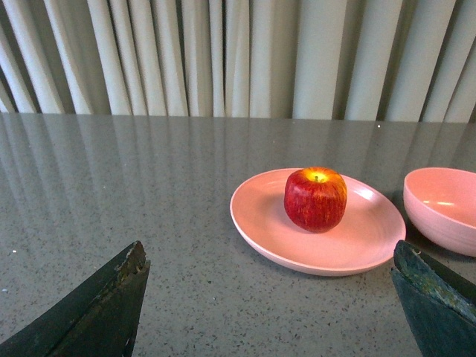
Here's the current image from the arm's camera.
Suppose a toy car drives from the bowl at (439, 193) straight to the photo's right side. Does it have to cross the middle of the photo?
no
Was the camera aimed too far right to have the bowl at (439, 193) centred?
no
